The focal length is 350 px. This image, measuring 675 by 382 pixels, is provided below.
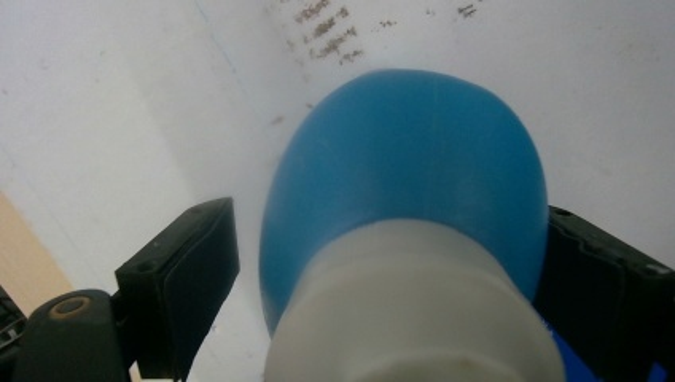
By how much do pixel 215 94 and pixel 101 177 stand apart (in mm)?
108

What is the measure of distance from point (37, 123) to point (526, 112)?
0.319m

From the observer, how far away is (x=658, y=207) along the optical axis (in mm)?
212

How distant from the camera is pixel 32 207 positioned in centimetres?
25.6

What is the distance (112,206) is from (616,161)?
13.25 inches

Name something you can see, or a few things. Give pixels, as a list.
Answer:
- bottle [406, 167]

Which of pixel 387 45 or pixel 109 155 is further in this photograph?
pixel 109 155

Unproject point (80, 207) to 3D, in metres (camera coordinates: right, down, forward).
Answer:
(-0.189, 0.013, 0.252)

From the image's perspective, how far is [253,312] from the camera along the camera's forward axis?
0.265m

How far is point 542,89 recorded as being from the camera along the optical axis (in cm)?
19.8

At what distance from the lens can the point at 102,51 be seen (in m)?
0.215

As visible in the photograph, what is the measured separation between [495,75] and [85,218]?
0.979 feet

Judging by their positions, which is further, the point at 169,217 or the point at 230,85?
the point at 169,217

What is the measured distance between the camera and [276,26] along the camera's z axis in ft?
0.662

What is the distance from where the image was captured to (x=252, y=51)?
0.680 ft

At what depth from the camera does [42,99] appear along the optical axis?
229mm

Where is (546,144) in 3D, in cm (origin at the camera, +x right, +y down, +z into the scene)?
(12.8, -2.8, 20.7)

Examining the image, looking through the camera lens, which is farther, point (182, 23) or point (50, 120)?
point (50, 120)
